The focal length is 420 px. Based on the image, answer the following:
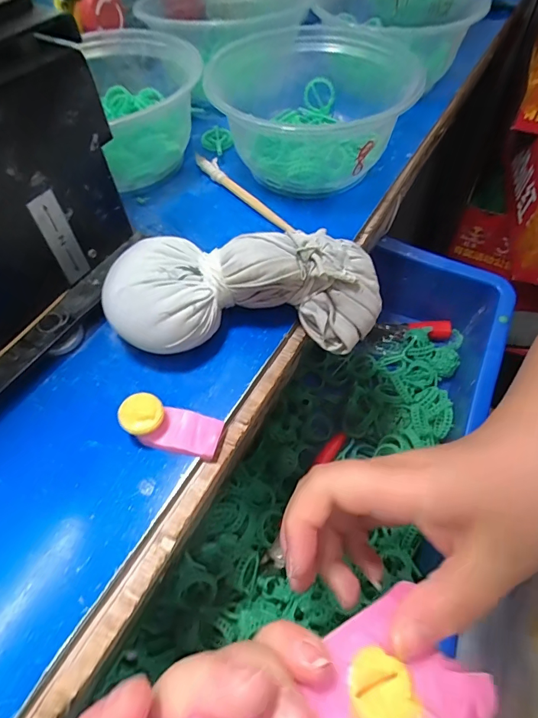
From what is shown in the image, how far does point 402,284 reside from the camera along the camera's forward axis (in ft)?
1.239

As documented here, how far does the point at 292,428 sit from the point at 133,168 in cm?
22.5

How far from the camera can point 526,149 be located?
52.4 centimetres

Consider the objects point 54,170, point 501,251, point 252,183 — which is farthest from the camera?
point 501,251

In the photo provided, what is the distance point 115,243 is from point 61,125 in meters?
0.070

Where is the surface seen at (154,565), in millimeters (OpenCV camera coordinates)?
(-48, 85, 173)

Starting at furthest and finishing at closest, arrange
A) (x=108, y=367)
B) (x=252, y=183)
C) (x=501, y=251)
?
(x=501, y=251), (x=252, y=183), (x=108, y=367)

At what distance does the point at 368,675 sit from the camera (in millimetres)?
143

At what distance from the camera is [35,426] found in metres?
0.203

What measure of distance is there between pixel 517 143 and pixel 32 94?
1.884ft

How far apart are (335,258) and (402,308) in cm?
21.6

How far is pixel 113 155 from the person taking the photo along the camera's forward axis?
276mm

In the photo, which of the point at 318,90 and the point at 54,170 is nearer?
the point at 54,170

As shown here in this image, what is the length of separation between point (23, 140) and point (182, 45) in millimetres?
178

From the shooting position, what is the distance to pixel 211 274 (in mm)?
208

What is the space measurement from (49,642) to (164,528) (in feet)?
0.178

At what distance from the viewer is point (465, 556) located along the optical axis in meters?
0.156

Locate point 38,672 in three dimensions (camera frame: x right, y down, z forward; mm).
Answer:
(-82, 112, 149)

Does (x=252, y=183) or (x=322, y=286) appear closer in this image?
(x=322, y=286)

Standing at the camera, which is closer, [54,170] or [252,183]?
[54,170]

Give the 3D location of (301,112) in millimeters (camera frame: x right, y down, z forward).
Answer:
(25, -192, 325)

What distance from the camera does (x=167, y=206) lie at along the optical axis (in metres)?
0.288

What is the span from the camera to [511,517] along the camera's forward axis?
0.530 feet
